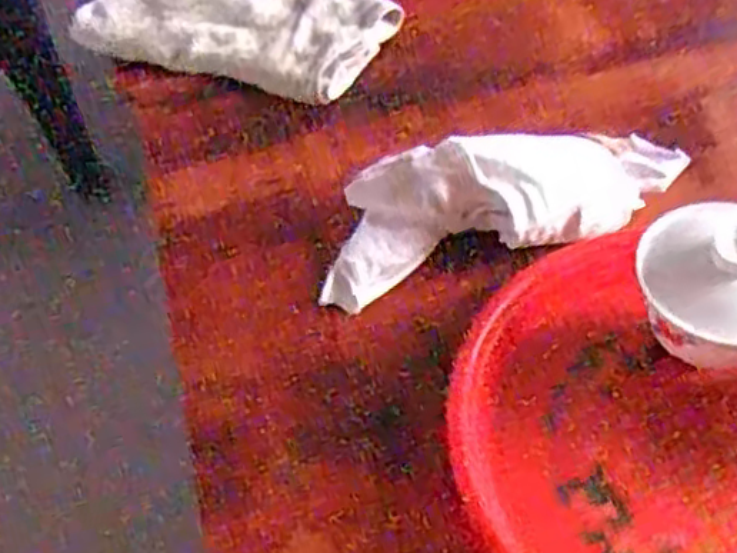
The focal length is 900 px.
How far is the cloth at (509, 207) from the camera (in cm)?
53.5
